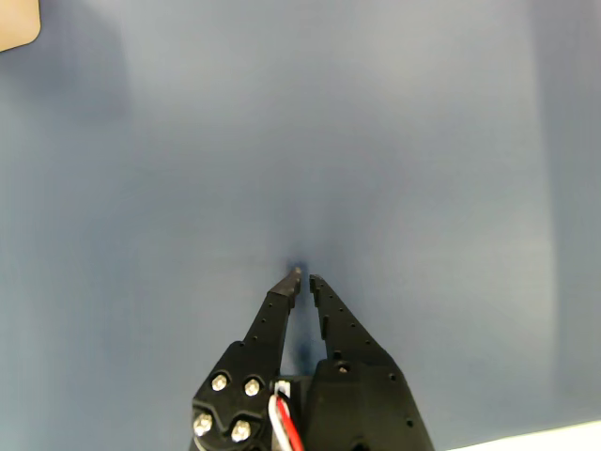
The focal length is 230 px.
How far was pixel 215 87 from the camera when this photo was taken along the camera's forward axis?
14.2 cm

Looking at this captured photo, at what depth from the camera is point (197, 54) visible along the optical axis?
0.142 metres

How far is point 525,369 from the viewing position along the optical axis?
0.455ft

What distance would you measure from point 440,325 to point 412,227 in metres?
0.062

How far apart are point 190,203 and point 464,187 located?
16.7 cm

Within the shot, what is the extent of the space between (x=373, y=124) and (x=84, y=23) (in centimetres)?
19.6

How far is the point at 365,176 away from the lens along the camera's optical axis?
140 millimetres

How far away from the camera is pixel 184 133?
143 mm

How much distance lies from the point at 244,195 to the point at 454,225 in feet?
0.421

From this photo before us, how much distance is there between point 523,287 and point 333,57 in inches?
7.04

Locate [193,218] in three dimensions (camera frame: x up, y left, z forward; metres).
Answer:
(0.004, 0.063, 0.145)

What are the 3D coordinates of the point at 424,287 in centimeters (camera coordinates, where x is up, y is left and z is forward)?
(-3.8, -7.9, 14.0)

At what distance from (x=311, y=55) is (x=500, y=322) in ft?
0.648

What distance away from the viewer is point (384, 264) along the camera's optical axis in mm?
141

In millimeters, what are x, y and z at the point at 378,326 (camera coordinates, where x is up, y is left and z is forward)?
(-62, -52, 142)

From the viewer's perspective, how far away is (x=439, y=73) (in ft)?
0.446

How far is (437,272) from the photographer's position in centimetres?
13.9

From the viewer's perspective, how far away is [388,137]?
138 mm
